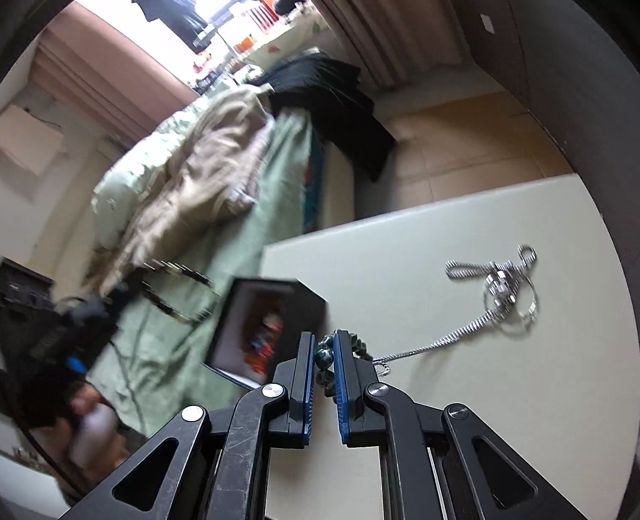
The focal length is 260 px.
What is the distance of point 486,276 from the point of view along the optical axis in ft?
0.669

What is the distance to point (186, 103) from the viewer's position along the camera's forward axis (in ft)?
4.755

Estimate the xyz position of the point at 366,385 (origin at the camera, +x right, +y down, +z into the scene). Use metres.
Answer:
(0.016, 0.042, 0.079)

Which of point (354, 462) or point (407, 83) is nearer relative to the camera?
point (354, 462)

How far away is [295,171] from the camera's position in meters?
0.561

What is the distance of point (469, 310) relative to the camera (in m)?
0.200

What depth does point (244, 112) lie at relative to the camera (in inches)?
25.55

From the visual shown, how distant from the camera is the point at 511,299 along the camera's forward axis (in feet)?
0.592

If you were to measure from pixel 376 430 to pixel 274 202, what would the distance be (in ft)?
1.508

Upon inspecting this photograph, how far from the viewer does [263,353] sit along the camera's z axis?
0.906ft

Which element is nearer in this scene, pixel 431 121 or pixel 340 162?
pixel 340 162

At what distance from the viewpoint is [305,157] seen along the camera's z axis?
603 mm

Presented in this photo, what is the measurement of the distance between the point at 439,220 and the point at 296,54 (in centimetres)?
156.5

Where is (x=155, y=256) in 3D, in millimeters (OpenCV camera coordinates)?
(-434, -14, 591)

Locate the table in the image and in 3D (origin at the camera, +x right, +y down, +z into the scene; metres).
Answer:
(487, 398), at (0.135, 0.109, 0.155)

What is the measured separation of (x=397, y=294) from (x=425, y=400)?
4.24 inches

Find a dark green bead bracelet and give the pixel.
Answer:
[324, 357]

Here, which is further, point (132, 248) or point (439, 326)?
point (132, 248)

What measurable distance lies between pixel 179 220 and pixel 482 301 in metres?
0.564
